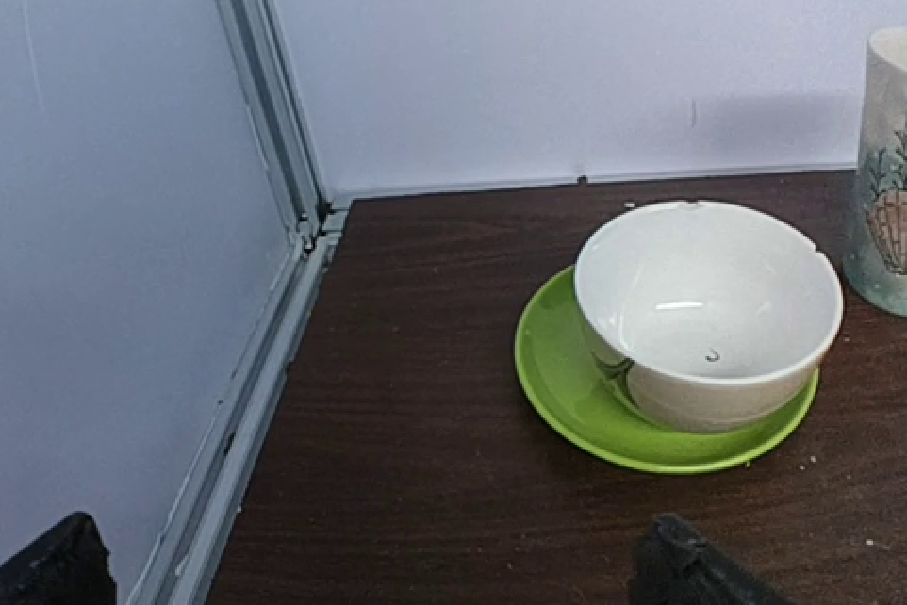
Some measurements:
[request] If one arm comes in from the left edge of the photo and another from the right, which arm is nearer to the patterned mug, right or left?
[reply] right
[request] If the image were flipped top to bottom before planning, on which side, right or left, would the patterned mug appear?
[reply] right
